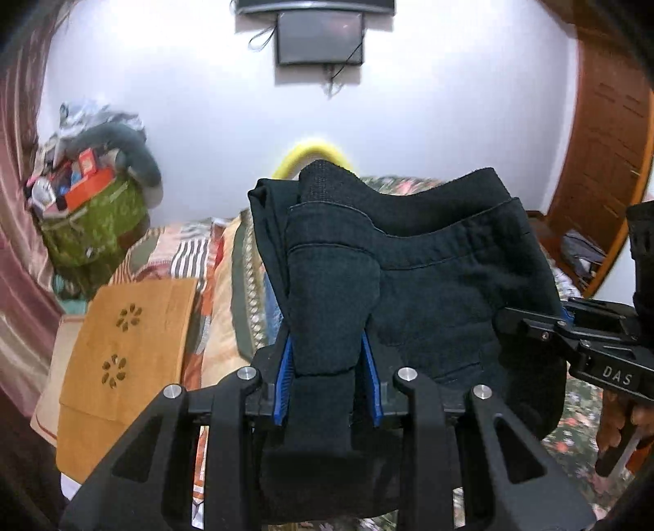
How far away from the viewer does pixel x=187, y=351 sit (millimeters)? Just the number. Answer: 409
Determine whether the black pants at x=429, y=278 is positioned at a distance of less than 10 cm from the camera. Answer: No.
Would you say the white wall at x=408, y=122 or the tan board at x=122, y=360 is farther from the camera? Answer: white wall
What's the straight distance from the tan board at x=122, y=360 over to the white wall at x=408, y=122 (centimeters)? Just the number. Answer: 154
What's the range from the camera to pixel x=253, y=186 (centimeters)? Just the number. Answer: 130
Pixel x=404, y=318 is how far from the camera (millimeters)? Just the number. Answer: 134
